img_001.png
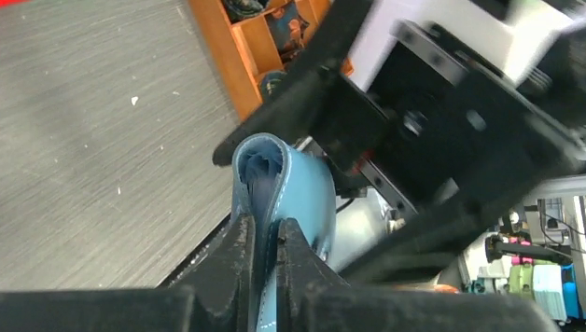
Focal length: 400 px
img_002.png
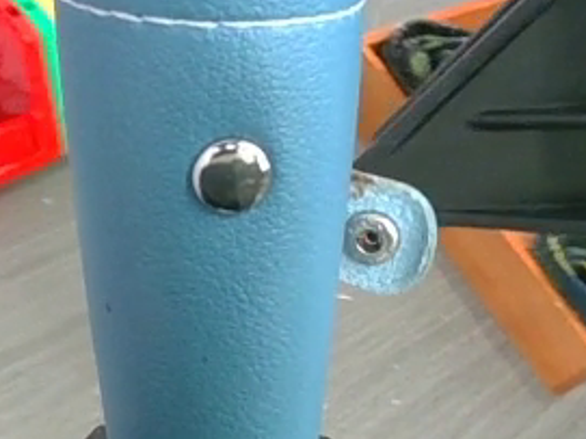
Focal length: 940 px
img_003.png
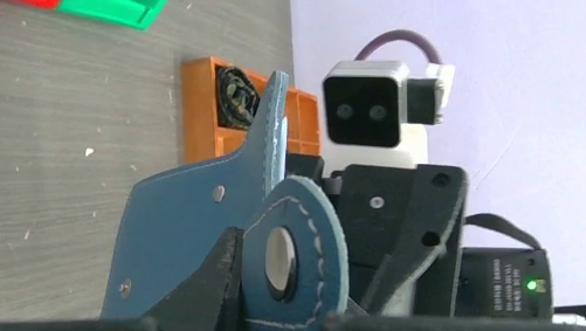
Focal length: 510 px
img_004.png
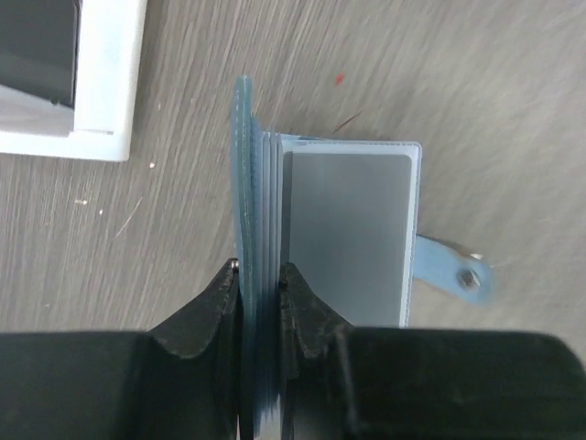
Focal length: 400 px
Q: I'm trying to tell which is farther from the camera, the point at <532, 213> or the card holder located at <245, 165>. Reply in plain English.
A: Of the point at <532, 213> and the card holder located at <245, 165>, the one farther from the camera is the point at <532, 213>.
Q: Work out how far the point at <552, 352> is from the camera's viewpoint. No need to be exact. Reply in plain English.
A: The estimated depth of the point at <552, 352> from the camera is 3 cm.
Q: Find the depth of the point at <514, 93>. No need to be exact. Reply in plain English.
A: The point at <514, 93> is at a depth of 18 cm.
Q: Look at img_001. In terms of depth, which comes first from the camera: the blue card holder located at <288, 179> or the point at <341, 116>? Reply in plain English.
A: Looking at the blue card holder located at <288, 179> and the point at <341, 116>, the camera sits closer to the blue card holder located at <288, 179>.
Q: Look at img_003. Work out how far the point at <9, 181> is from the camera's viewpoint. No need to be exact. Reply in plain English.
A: The depth of the point at <9, 181> is 41 cm.
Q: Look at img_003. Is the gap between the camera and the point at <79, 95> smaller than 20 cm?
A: No.
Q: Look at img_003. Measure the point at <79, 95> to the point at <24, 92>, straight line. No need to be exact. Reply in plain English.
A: The point at <79, 95> and the point at <24, 92> are 6 cm apart.
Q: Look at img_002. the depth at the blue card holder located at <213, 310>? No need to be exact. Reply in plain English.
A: The photo places the blue card holder located at <213, 310> at a depth of 8 cm.
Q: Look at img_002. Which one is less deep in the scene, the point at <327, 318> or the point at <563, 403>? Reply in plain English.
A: Measured from the camera, the closer of the point at <327, 318> and the point at <563, 403> is the point at <327, 318>.
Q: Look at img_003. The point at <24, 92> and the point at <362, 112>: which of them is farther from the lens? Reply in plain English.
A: Comparing how far the point at <24, 92> and the point at <362, 112> are from the camera, the farther is the point at <24, 92>.
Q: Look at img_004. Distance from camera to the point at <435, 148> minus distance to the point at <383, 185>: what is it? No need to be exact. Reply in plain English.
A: Relative to the camera, the point at <435, 148> is deeper than the point at <383, 185> by 3 cm.
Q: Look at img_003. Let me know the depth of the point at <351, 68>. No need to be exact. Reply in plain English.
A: The depth of the point at <351, 68> is 27 cm.
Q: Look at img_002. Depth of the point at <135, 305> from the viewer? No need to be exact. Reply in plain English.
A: The depth of the point at <135, 305> is 8 cm.
